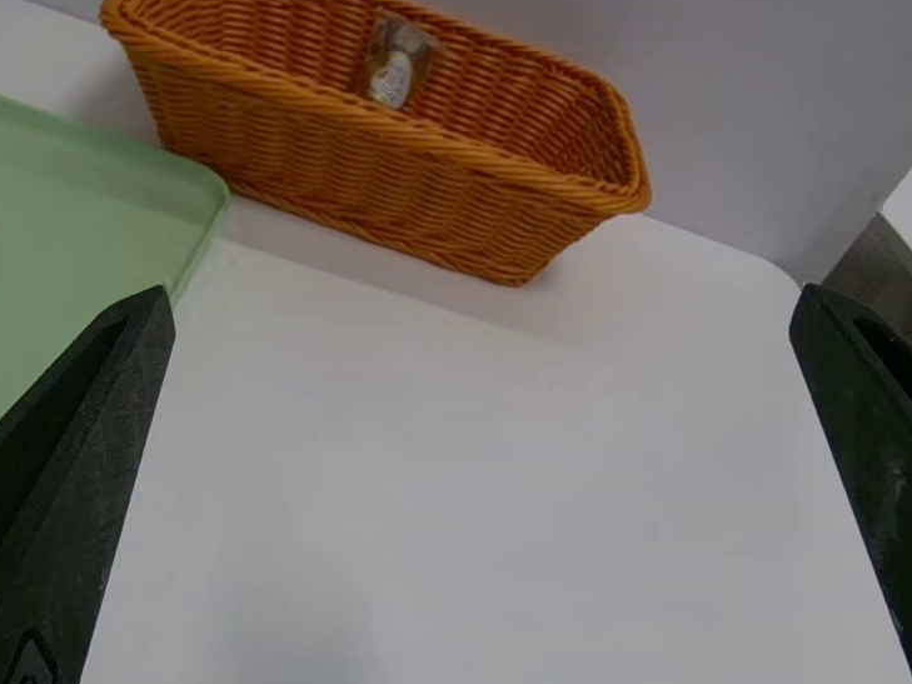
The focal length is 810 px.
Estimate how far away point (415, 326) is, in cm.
42.2
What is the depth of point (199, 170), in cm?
44.2
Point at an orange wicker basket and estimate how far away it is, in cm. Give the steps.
Position in the image: (472, 180)
Opposite edges: (101, 15), (631, 212)
Size in pixels = sqrt((631 - 101)**2 + (212 - 15)**2) = 565 px
Physical size ~ 27.2 cm
Depth = focal length * physical size / size in pixels = 810 * 27.2 / 565 = 39.0 cm
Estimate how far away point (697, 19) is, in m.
0.537
